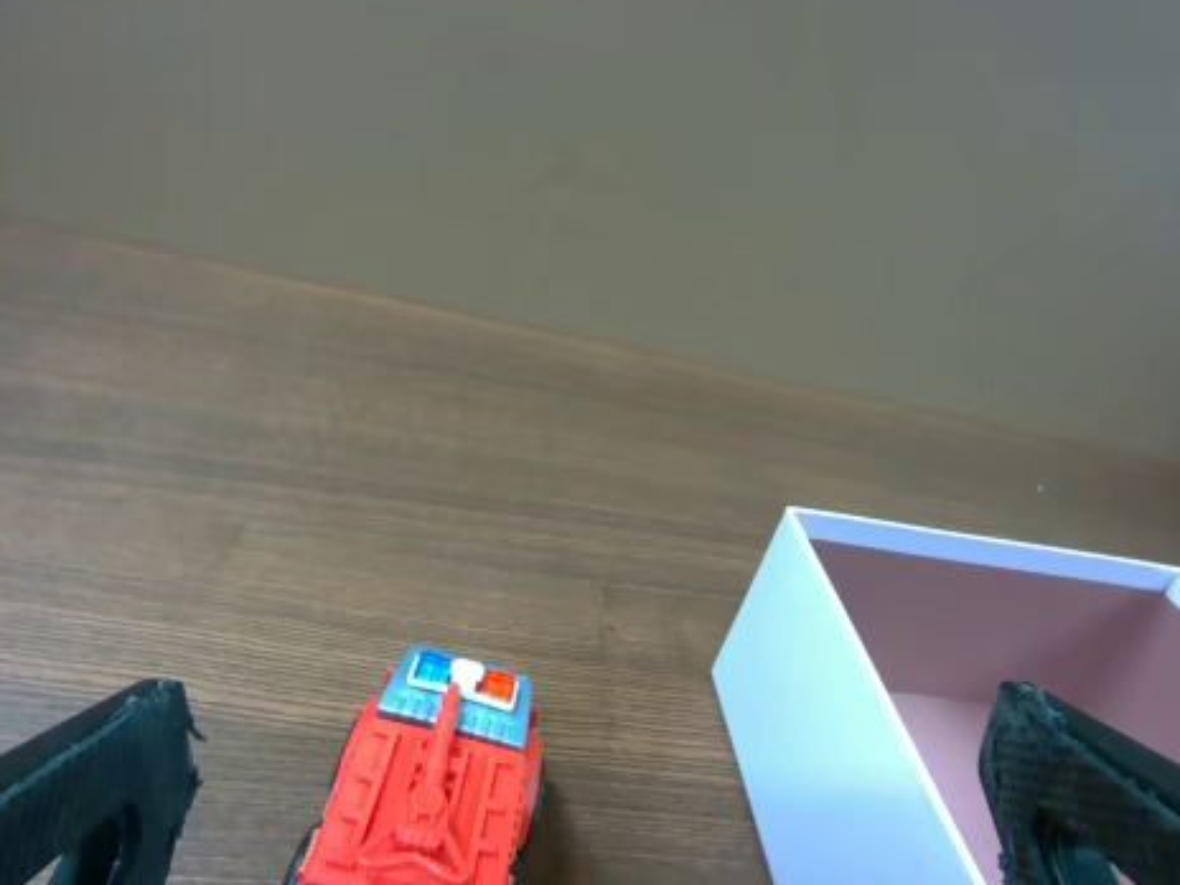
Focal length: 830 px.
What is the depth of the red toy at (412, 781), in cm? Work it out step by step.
True size ≈ 4.9 cm
Endpoints: (342, 760), (532, 817)
Size in the image = sqrt((532 - 342)^2 + (817 - 760)^2) = 198 px
Depth = focal length * true size / size in the image = 830 * 4.9 / 198 = 20.5 cm
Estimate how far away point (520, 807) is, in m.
0.205
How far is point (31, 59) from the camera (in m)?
0.511
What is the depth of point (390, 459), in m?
0.434
